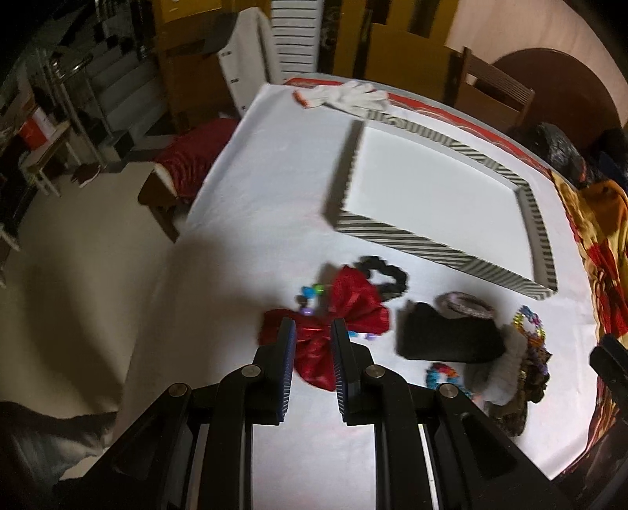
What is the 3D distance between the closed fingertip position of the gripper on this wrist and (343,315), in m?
0.067

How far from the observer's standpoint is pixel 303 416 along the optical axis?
17.5cm

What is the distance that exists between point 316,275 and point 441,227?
0.170m

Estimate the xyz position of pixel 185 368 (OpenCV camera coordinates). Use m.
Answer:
(-0.118, 0.096, 0.182)

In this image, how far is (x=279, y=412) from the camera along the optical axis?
0.215 ft

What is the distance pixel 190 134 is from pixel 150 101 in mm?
1520

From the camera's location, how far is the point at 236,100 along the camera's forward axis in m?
0.741

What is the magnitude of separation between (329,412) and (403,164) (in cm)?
32.3

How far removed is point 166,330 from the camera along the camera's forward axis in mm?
195

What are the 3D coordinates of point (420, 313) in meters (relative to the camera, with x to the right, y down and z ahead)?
(0.098, 0.046, 0.204)

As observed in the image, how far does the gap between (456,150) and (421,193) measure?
0.140 metres

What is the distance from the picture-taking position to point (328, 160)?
303 mm

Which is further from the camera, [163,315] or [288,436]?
[163,315]

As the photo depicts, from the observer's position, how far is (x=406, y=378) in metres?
0.194

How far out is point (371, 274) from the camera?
23.0 cm

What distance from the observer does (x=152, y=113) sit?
4.958ft

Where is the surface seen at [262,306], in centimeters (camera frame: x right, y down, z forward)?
(-4.7, 3.9, 21.4)

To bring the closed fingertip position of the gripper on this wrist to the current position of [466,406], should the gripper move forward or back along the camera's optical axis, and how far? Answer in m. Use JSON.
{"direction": "back", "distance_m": 0.075}

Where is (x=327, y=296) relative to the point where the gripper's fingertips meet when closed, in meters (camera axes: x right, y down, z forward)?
(0.012, -0.004, 0.090)

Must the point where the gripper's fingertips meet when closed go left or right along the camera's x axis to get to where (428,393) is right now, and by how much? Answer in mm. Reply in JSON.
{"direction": "right", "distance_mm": 41}

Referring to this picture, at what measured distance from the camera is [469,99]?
629mm

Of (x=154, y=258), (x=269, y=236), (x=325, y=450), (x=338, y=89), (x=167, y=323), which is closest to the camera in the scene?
(x=325, y=450)

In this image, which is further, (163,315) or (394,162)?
(394,162)

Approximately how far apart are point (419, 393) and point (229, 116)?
1134 millimetres

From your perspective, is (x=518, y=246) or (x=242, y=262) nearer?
(x=242, y=262)

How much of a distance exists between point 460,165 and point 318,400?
40.3cm

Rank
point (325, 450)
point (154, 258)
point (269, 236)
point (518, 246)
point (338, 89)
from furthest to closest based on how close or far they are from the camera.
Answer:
point (154, 258) > point (338, 89) > point (518, 246) > point (269, 236) > point (325, 450)
